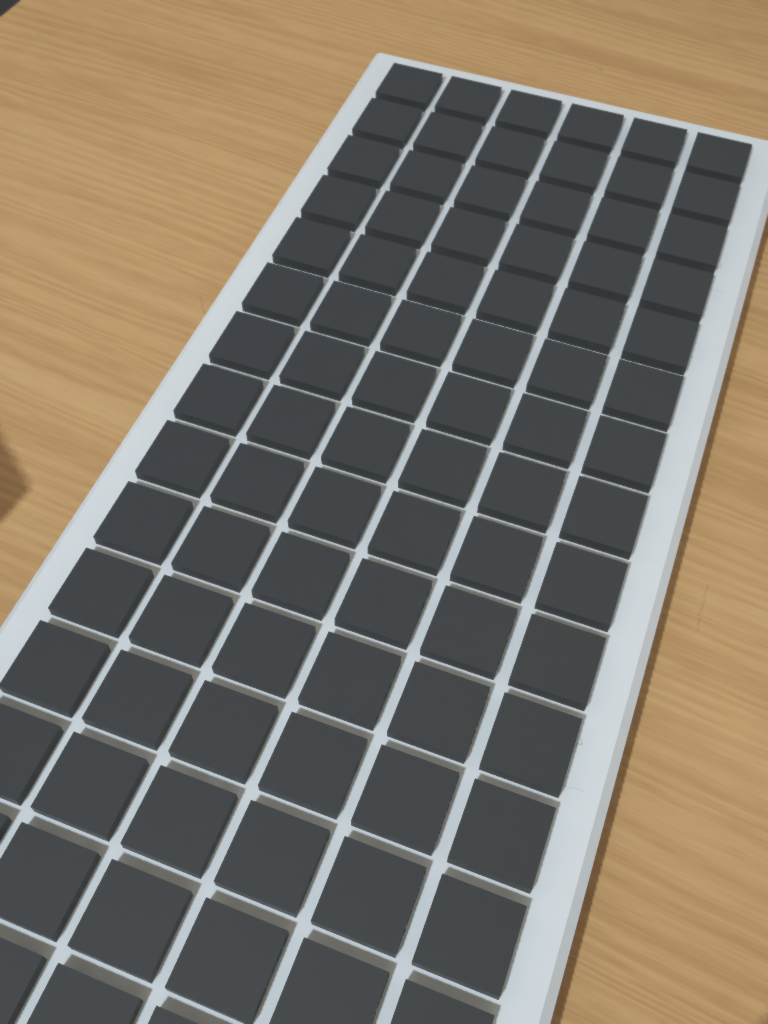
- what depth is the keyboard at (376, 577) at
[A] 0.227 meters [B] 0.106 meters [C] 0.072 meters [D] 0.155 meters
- A
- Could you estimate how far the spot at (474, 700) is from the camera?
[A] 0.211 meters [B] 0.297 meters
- A
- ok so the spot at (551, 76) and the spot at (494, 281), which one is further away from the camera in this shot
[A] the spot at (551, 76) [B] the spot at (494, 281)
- A
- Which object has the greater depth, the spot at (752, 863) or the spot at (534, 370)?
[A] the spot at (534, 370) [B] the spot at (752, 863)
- A
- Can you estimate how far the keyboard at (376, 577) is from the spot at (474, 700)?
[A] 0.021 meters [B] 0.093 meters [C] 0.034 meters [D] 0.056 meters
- C
